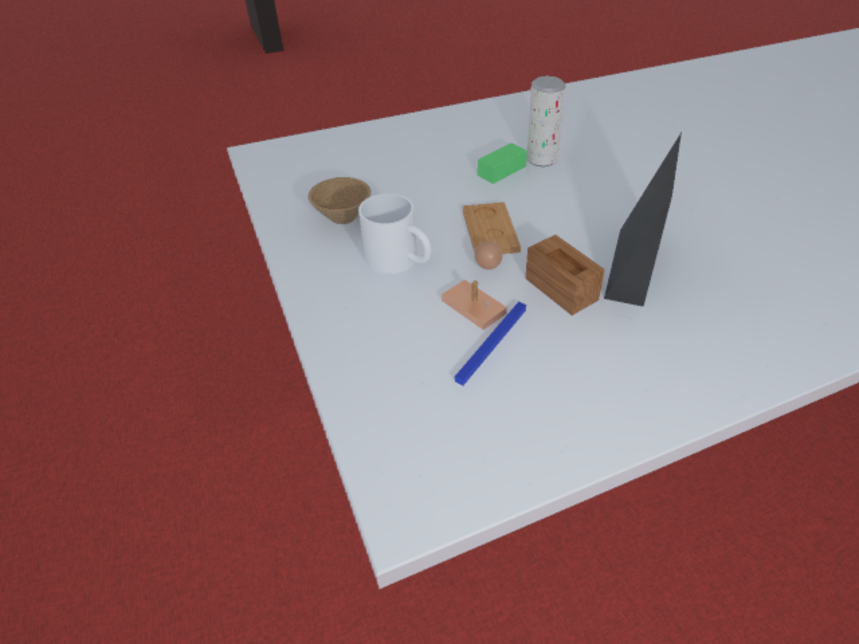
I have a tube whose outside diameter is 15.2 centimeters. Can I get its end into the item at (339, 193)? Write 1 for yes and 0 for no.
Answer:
0
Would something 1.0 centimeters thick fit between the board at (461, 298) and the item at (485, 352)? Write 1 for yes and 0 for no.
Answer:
0
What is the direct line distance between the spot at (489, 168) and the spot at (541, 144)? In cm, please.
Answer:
9.8 centimeters
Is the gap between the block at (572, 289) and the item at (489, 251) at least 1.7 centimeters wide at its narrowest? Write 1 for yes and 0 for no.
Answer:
1
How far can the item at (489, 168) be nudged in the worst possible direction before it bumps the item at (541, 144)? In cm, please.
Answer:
1.0 centimeters
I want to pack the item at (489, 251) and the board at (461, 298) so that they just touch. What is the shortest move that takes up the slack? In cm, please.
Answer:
3.3 centimeters
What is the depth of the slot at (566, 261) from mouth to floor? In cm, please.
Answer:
1.2 centimeters
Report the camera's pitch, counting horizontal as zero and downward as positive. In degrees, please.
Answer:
44°
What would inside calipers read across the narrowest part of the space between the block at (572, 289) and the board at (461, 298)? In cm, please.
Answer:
6.3 centimeters
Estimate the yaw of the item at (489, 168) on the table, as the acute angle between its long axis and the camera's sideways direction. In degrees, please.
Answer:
42°
